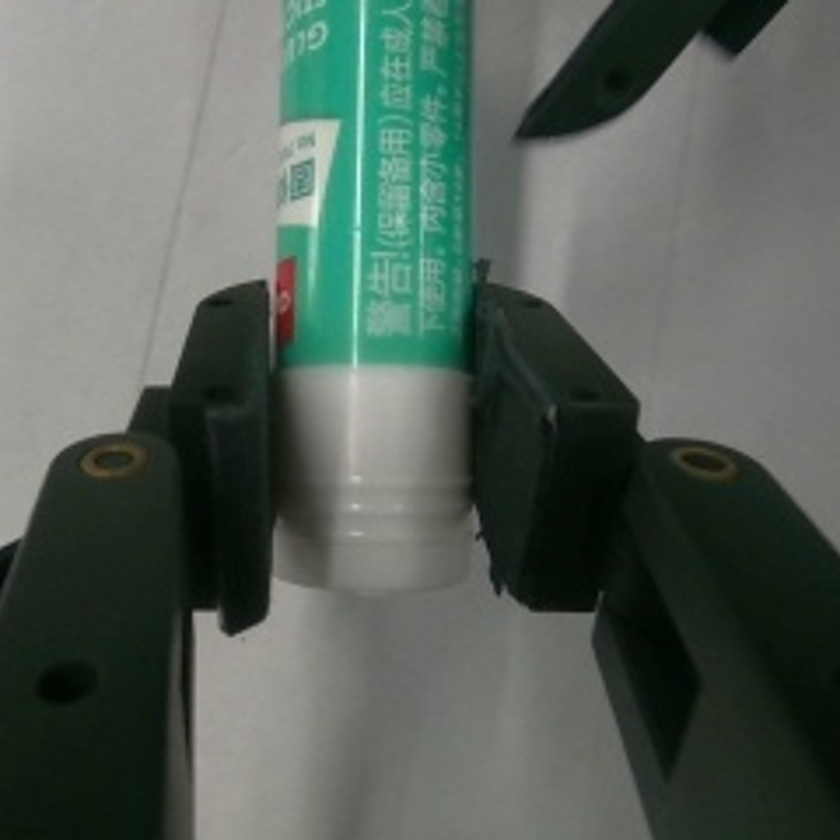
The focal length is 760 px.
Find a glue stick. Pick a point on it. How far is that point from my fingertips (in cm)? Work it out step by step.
Where the fingertips would meet: at (348, 387), depth ≈ 10.8 cm
Glue stick: at (372, 281), depth ≈ 8.2 cm
Ahead = object depth − fingertip depth = 8.2 − 10.8 = -2.6 cm
Right of the fingertips ≈ 0.1 cm
Down from the fingertips ≈ -1.0 cm
Straight-line distance = √(ahead² + right² + down²) = √((-2.6)² + 0.1² + (-1.0)²) = 2.8 cm
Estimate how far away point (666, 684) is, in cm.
7.0
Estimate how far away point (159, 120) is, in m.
0.154
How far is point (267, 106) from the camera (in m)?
0.151
